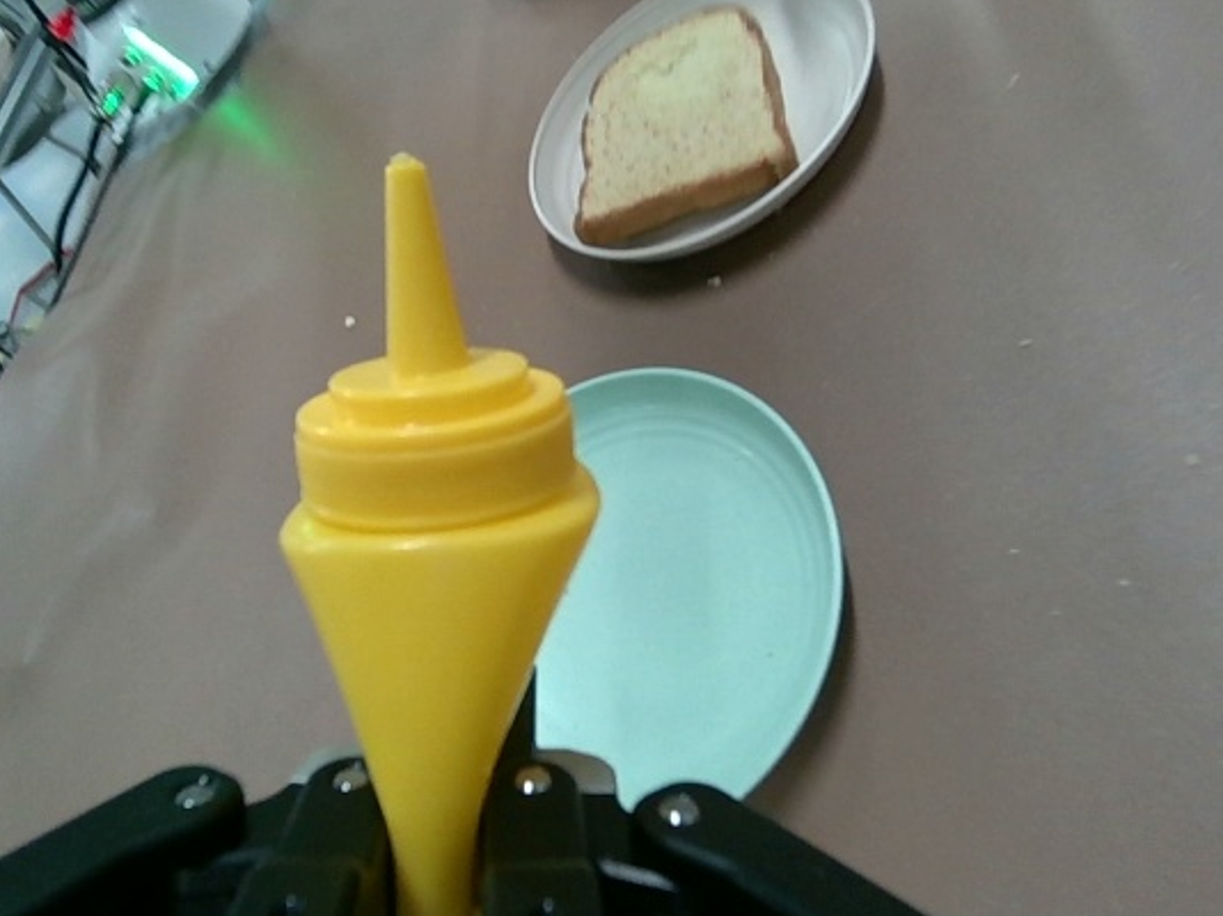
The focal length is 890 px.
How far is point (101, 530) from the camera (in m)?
0.650
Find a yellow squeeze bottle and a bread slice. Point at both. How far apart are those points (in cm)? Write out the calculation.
Yellow squeeze bottle: at (434, 537), depth: about 10.3 cm
Bread slice: at (683, 120), depth: about 46.3 cm
Gap in the image plane: about 18.2 cm
Depth gap = 46.3 - 10.3 = 36.0 cm
Straight-line distance = sqrt(gap in the image plane^2 + depth gap^2) = sqrt(18.2^2 + 36.0^2) = 40.3 cm
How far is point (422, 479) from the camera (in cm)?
10.3
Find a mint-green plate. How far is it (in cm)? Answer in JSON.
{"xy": [688, 646], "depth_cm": 34.5}
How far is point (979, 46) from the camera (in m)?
0.408
